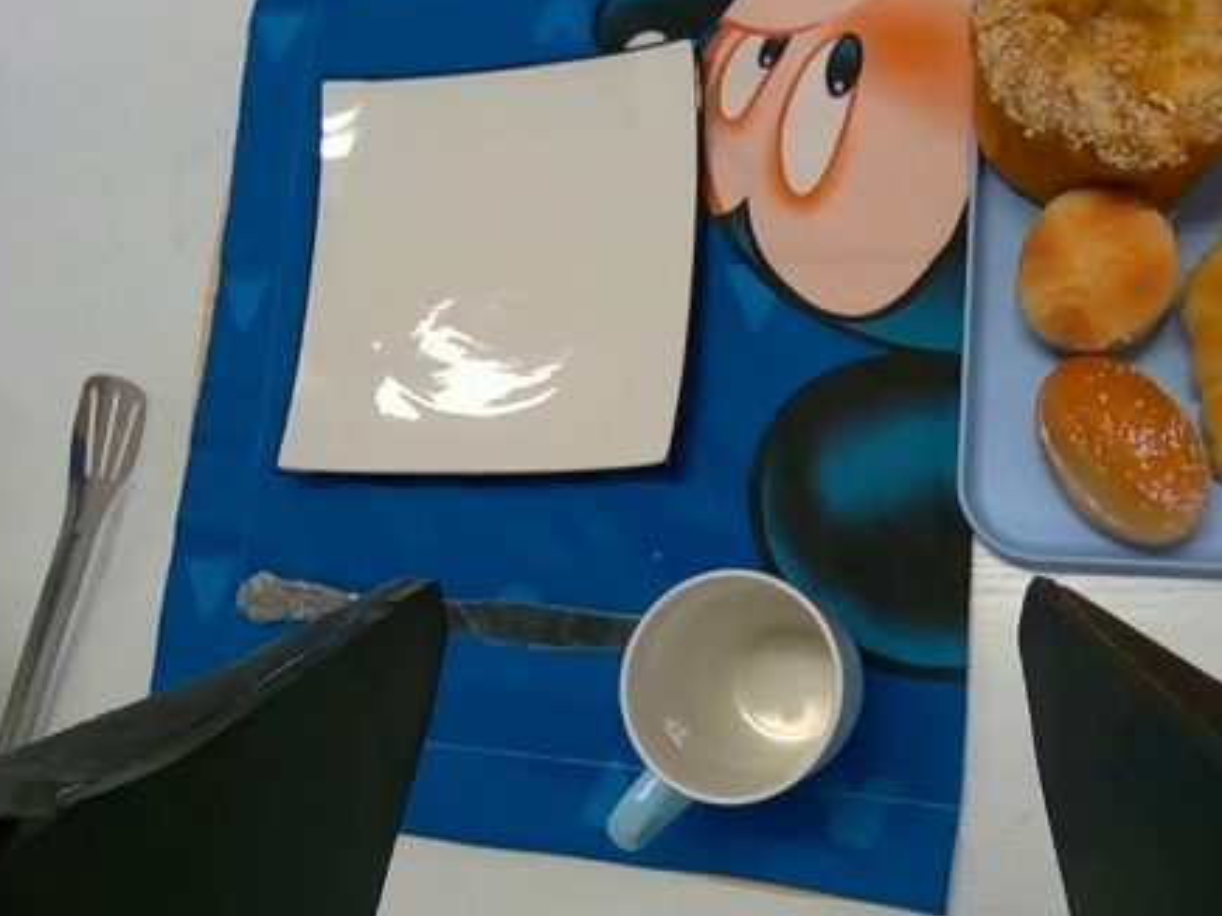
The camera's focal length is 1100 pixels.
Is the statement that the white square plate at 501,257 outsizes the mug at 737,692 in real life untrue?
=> No
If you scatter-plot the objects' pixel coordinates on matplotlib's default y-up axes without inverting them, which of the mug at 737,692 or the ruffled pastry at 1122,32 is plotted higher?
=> The mug
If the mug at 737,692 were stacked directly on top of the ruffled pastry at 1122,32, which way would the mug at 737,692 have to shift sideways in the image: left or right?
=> Right
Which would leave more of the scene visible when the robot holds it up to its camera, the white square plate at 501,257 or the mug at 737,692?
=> The mug
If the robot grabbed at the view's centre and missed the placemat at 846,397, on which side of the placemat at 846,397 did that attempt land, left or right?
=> Left
